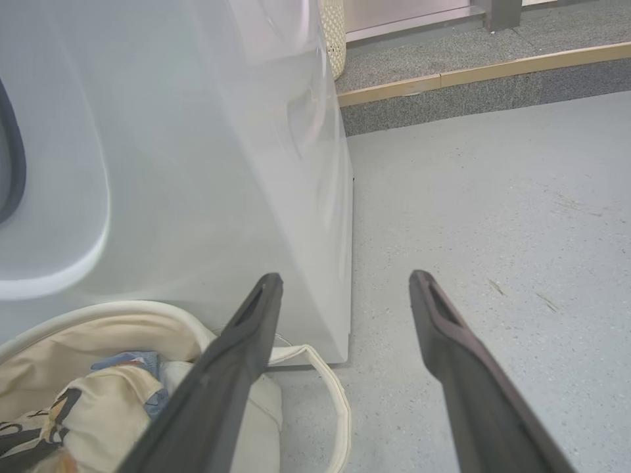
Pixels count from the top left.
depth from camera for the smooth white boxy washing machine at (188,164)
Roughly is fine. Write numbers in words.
eight inches
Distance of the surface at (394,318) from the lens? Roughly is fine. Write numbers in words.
nineteen inches
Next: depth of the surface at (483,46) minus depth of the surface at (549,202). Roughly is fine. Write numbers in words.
nine inches
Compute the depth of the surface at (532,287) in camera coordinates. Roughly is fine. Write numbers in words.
eighteen inches
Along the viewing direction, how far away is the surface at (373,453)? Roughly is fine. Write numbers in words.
fourteen inches
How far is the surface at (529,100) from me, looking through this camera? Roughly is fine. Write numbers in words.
thirty inches
